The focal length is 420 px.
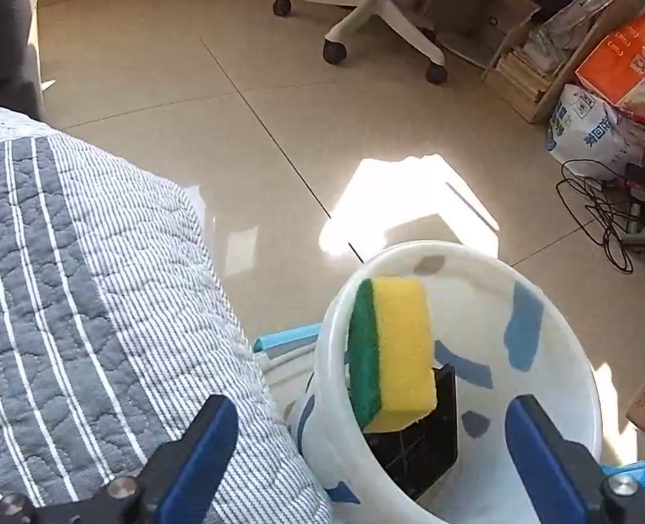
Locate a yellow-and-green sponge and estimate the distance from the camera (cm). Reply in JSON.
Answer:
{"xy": [392, 355], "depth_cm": 19.0}

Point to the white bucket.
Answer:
(532, 519)

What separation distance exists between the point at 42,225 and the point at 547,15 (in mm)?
1416

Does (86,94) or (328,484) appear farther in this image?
(86,94)

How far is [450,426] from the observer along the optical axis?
12.49 inches

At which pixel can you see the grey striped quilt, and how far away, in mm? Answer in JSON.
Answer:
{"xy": [68, 287], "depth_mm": 210}

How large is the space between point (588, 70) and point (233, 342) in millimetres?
1249

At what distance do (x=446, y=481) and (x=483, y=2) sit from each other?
5.815 feet

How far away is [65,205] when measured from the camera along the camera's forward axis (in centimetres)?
24.0

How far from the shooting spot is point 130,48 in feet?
2.818

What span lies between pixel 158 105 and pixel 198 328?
685 mm

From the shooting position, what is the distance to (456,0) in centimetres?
136.7

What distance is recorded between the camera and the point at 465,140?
972mm

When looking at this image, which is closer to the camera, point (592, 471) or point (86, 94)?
point (592, 471)

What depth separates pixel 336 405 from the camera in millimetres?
172

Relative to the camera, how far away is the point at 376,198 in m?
0.742

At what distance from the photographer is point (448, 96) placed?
3.595 feet

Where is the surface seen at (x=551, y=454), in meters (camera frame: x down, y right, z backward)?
(0.041, 0.049, -0.074)

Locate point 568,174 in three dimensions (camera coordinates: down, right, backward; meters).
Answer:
(-0.271, 0.707, -1.059)

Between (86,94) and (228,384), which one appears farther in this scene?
(86,94)
